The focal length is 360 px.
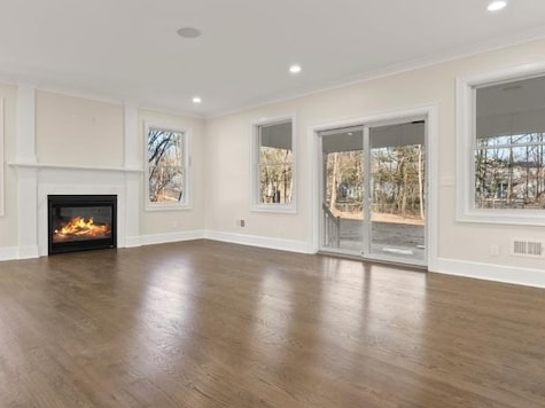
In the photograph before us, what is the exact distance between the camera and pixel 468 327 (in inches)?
119

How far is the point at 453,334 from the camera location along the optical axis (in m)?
2.86

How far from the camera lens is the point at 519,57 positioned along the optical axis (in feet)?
14.5

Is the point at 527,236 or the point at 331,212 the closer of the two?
the point at 527,236

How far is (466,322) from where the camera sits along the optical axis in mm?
3128

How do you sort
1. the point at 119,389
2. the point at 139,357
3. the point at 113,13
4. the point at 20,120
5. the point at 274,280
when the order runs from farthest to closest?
1. the point at 20,120
2. the point at 274,280
3. the point at 113,13
4. the point at 139,357
5. the point at 119,389

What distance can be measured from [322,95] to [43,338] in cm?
532

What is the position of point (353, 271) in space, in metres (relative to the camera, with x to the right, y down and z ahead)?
(1.08, 0.91, 4.97)

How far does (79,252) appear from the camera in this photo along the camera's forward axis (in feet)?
19.8

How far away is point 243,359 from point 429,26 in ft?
12.8

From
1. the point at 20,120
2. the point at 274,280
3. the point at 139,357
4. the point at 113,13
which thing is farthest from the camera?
the point at 20,120

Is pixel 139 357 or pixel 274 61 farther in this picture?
pixel 274 61

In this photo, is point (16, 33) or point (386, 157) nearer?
point (16, 33)

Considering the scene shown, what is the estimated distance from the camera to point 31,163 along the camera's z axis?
5386mm

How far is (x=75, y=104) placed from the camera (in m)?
5.99

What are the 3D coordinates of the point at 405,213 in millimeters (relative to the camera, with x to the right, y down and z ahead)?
(1963, 141, 5531)

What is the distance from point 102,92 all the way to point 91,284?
3812mm

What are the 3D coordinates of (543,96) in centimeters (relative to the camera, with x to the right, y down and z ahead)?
(313, -126, 444)

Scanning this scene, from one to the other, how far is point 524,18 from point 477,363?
11.9 feet

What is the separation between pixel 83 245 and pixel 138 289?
309 cm

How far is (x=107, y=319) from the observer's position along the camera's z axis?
114 inches

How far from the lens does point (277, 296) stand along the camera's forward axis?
3.71 metres

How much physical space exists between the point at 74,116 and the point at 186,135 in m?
2.46
